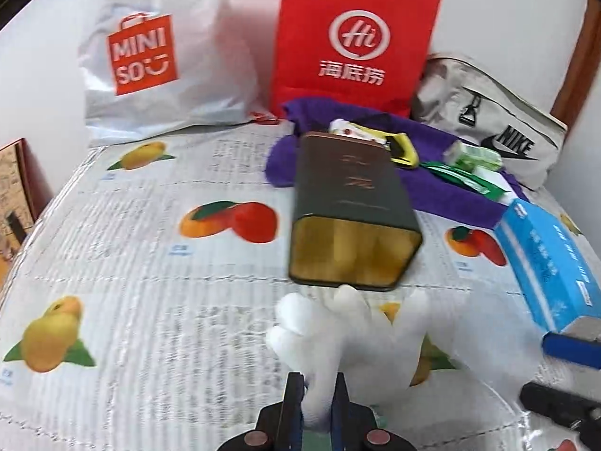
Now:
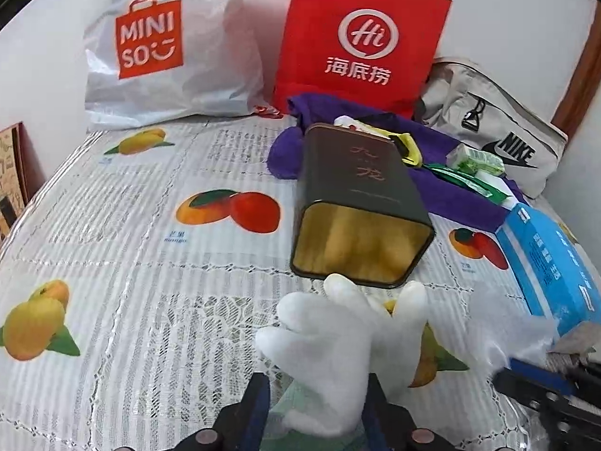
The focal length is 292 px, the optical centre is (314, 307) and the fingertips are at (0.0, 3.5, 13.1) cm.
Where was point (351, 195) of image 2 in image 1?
[340, 206]
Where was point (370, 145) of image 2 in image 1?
[361, 152]
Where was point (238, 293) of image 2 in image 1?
[240, 302]
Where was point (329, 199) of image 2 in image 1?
[318, 212]
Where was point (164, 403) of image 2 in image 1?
[174, 407]
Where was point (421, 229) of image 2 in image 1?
[410, 235]
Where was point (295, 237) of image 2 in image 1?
[290, 248]
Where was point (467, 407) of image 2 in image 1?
[462, 403]
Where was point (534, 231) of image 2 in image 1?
[531, 227]
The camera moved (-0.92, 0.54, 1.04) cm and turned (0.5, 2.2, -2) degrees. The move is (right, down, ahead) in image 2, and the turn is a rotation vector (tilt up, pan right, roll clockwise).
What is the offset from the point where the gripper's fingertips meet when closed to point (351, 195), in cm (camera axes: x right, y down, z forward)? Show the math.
Match in image 1: (340, 206)
Lens distortion: small
Without the rotation = (340, 206) rotated by (-0.5, -2.2, 2) degrees = (332, 210)
Shift in x = 332 − 351 = -19 px
Pixels from centre = 332 − 314 = 18 px
Depth = (focal length × move right − pixels from centre × move ahead) ÷ shift = (292 × (-0.92) − 18 × 1.04) ÷ (-19) = (-268.64 − 18.72) ÷ (-19) = -287.36 ÷ (-19) = 15.1 cm
Right of the camera ≈ 2.1 cm
Down from the camera ≈ -6.2 cm
Offset = (right, down, depth) − fingertips = (2.1, -6.2, 15.1) − (0.0, 3.5, 13.1) = (2.1, -9.7, 2.0) cm
Between the fingers? no
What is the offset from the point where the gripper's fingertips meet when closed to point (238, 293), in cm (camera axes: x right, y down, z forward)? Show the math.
Match in image 1: (240, 302)
Lens distortion: small
Without the rotation = (240, 302) rotated by (-0.5, -2.2, 2) degrees = (228, 302)
Shift in x = 228 − 238 = -10 px
Pixels from centre = 228 − 314 = -86 px
Depth = (focal length × move right − pixels from centre × move ahead) ÷ shift = (292 × (-0.92) − (-86) × 1.04) ÷ (-10) = (-268.64 − (-89.44)) ÷ (-10) = -179.2 ÷ (-10) = 17.9 cm
Right of the camera = (x − centre x) × depth ÷ focal length = (238 − 314) × 17.9 ÷ 292 = -4.7 cm
Down from the camera = (y − centre y) × depth ÷ focal length = (293 − 307) × 17.9 ÷ 292 = -0.9 cm
Offset = (right, down, depth) − fingertips = (-4.7, -0.9, 17.9) − (0.0, 3.5, 13.1) = (-4.7, -4.4, 4.8) cm
Between the fingers? no
